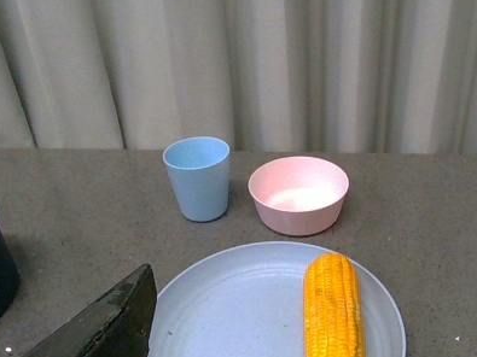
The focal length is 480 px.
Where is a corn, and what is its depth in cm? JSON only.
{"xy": [333, 332], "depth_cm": 37.3}
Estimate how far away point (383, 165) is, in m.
0.70
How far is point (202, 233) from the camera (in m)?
0.56
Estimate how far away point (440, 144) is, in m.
0.73
